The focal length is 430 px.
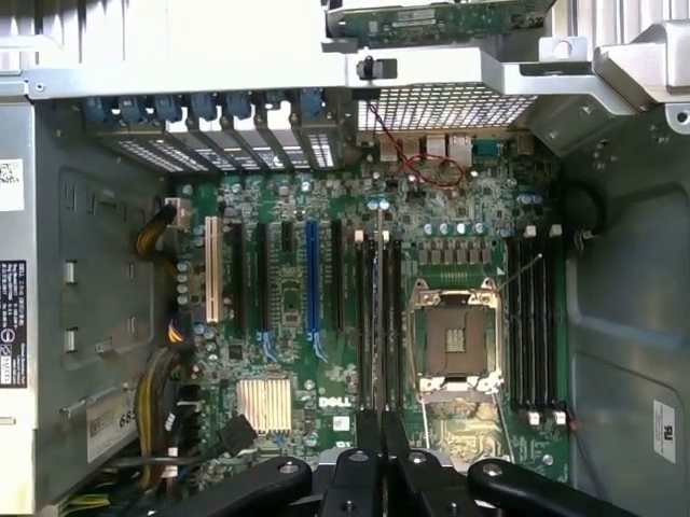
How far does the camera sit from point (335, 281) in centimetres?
34.8

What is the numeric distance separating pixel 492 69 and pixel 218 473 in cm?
35.5

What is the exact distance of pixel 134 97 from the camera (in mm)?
232

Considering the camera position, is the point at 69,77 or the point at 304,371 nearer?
the point at 69,77

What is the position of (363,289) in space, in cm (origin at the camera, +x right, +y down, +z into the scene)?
(1.6, 2.1, 35.1)

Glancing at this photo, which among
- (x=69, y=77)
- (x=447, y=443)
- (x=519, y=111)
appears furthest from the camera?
(x=447, y=443)

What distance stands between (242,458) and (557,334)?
281 mm

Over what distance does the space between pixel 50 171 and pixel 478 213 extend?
0.30 meters

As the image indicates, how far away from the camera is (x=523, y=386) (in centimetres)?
34.6

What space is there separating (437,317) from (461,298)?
0.03 metres

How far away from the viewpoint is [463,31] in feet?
1.08

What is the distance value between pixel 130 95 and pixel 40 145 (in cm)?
5.5

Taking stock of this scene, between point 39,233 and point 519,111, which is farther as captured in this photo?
point 519,111

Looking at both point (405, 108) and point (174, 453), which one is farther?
point (174, 453)

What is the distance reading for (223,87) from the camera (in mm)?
206

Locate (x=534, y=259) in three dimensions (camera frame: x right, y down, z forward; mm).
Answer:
(155, -4, 345)

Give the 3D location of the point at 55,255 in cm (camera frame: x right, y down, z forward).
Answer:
(-15.5, -0.4, 22.6)

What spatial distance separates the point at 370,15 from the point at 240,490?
314 mm

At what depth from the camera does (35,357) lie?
0.21m

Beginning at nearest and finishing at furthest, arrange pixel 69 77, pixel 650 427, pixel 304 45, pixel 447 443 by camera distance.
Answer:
pixel 69 77, pixel 650 427, pixel 447 443, pixel 304 45

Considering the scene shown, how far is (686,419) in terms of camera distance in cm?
22.1

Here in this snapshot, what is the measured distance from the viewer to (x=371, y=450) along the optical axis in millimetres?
105

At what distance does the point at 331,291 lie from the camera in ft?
1.16
